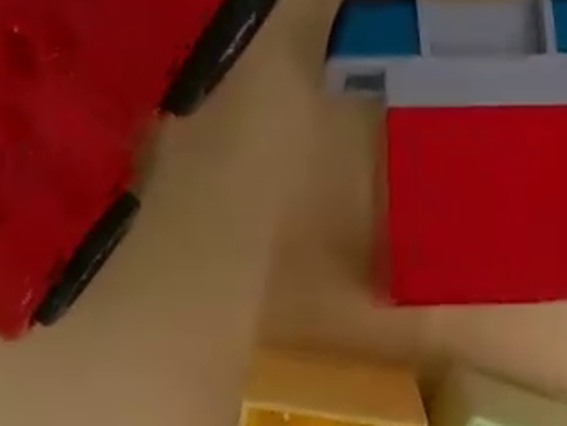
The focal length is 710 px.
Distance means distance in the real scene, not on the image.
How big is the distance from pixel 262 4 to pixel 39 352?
0.089 metres

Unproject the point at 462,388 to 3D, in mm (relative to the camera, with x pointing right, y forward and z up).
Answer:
(35, 134, -34)

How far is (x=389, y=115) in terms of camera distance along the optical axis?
11.2 cm

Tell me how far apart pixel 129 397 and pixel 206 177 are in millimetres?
50

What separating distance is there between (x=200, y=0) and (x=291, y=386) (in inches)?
2.78

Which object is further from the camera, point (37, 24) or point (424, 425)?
point (424, 425)

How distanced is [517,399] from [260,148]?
0.228 ft

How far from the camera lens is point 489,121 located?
0.110m

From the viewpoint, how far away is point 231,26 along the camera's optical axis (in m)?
0.096

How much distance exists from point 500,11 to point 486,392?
0.070m

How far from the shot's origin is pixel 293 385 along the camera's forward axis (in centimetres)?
13.0

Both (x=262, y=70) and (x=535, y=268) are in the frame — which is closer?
(x=535, y=268)

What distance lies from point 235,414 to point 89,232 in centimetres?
5.3

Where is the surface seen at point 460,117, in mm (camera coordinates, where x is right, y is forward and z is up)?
(28, 111, 15)

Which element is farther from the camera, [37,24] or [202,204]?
[202,204]

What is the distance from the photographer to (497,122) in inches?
4.33

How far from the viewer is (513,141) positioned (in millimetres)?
109

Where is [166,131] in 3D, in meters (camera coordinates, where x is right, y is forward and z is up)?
(-0.022, 0.134, 0.015)

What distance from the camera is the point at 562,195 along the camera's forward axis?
10.8 cm

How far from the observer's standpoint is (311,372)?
0.444ft

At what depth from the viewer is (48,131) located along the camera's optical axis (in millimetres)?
107
